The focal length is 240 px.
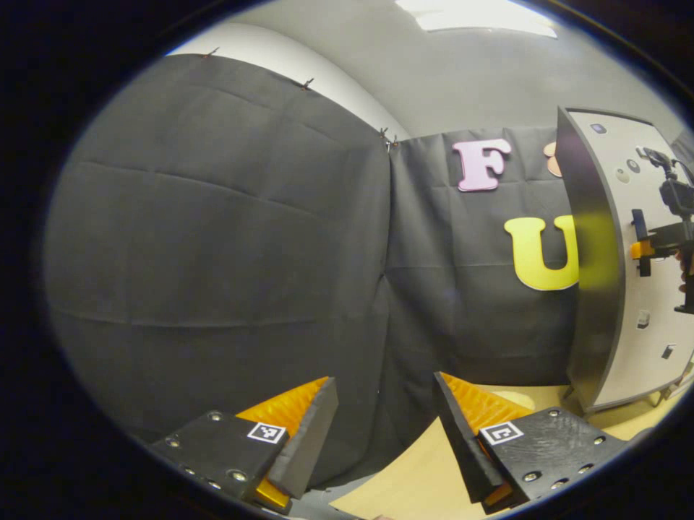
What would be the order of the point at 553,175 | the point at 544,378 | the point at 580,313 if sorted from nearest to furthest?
the point at 580,313 → the point at 544,378 → the point at 553,175

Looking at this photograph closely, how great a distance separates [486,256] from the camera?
739mm

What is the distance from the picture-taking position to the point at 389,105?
6.424ft

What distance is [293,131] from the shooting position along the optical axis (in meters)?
0.72

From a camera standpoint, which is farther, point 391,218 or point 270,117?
point 391,218

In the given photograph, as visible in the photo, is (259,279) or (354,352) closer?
(259,279)

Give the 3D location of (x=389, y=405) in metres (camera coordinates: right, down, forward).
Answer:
(0.151, 0.710, 0.796)

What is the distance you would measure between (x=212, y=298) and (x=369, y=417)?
0.77m

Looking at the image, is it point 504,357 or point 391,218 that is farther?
point 391,218

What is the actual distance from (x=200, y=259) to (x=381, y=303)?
27.15 inches

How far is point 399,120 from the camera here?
219.7 centimetres

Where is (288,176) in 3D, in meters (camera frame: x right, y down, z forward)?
(-0.200, -0.304, 0.692)

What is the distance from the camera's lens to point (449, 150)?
945 millimetres

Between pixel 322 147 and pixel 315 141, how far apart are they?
0.128 feet

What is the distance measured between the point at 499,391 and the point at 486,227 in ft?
2.41

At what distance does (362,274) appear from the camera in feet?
2.86

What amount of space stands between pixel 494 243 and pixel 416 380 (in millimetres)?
715

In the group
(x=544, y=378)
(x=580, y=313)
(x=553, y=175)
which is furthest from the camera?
(x=553, y=175)

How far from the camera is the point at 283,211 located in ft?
2.20

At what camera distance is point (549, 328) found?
534 millimetres

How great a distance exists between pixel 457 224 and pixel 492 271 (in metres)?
0.26

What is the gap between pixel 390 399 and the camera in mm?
813

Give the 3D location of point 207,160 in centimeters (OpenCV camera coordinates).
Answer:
(-39.2, -29.8, 48.7)
